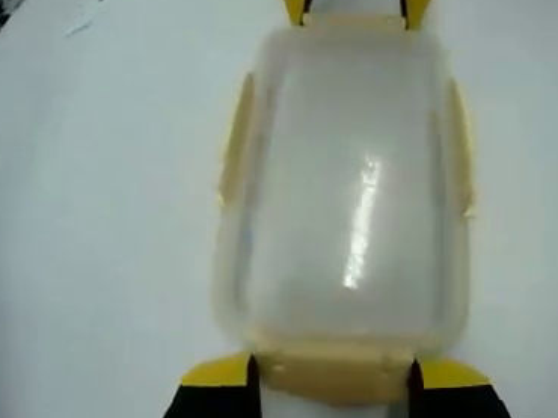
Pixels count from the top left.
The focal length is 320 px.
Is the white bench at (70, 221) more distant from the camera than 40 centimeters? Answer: no
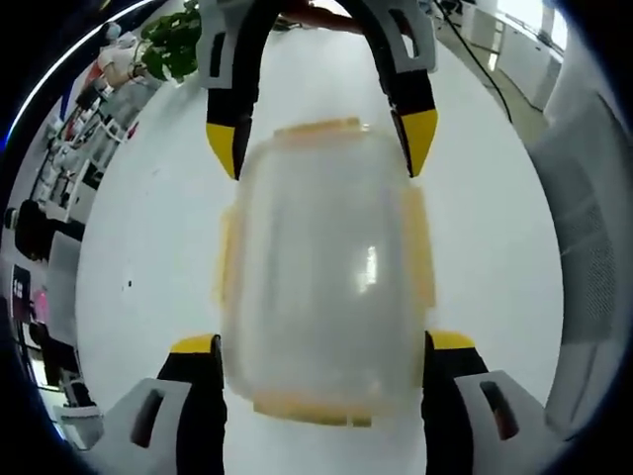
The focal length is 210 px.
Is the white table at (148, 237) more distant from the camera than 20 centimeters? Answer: yes
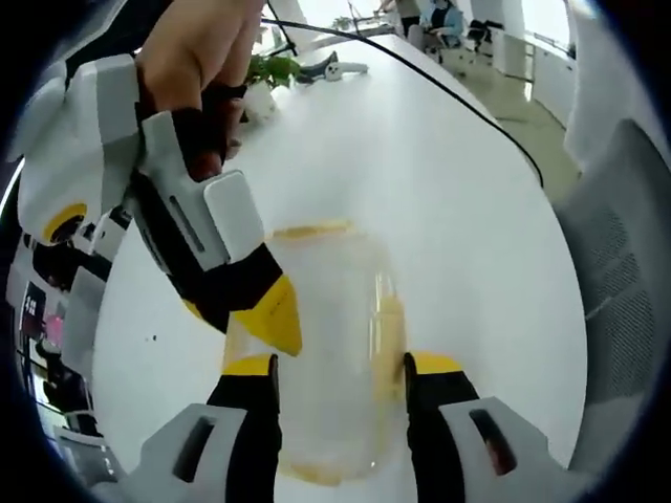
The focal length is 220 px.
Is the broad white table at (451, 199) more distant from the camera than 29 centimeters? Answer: no
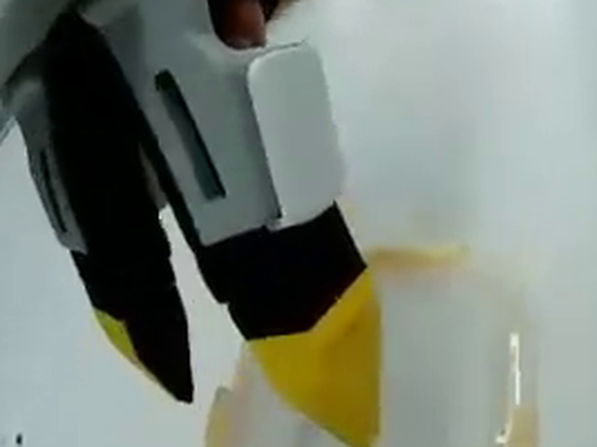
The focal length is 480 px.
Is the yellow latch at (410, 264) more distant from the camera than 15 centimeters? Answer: yes
